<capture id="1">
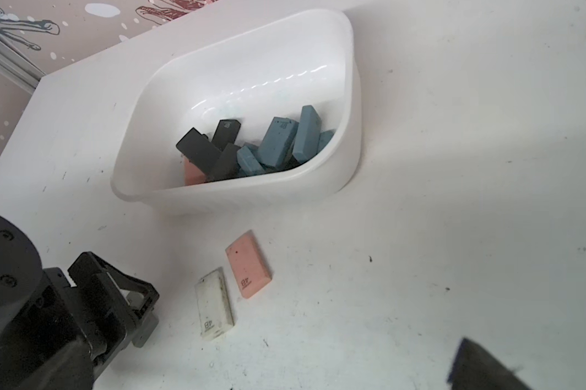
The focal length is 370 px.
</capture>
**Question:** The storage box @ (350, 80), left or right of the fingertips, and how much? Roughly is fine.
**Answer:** 0.06 m to the right

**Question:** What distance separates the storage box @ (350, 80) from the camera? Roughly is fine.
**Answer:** 0.27 m

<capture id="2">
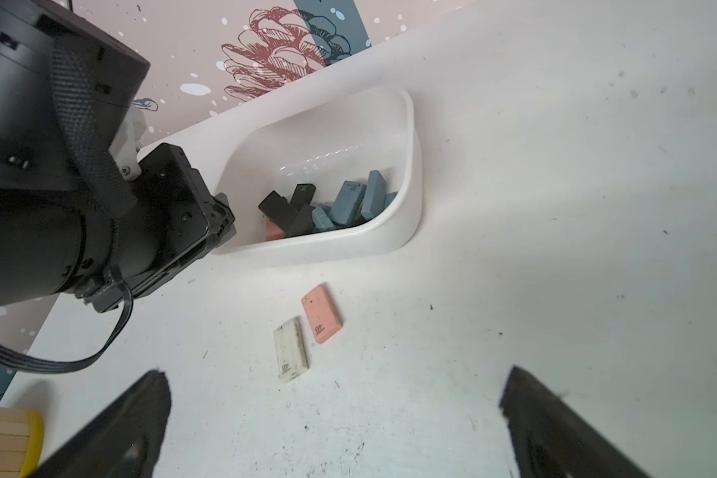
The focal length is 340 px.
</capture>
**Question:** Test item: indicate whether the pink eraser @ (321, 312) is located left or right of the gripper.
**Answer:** left

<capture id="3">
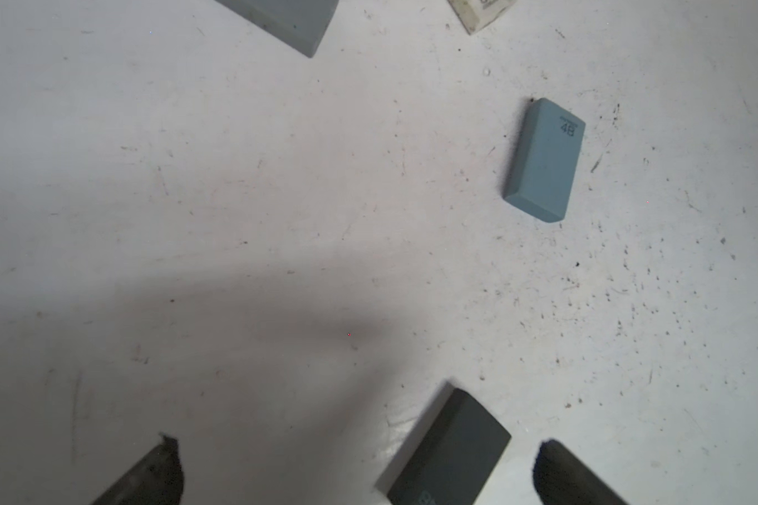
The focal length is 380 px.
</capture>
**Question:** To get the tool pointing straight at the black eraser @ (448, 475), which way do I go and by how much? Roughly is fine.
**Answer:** 0.03 m to the right, then 0.04 m down

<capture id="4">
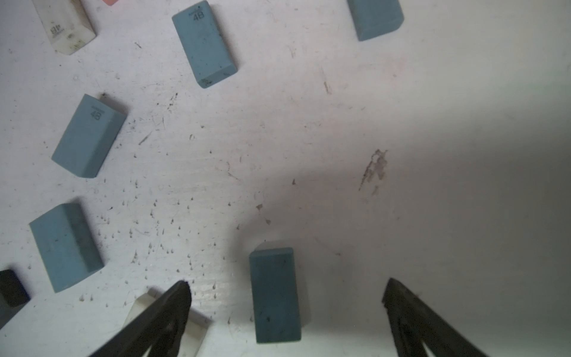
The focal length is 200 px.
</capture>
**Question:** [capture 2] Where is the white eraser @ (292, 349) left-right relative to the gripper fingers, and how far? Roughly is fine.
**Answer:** 0.04 m to the left

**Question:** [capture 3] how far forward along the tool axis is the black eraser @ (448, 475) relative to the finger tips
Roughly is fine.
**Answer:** 0.02 m

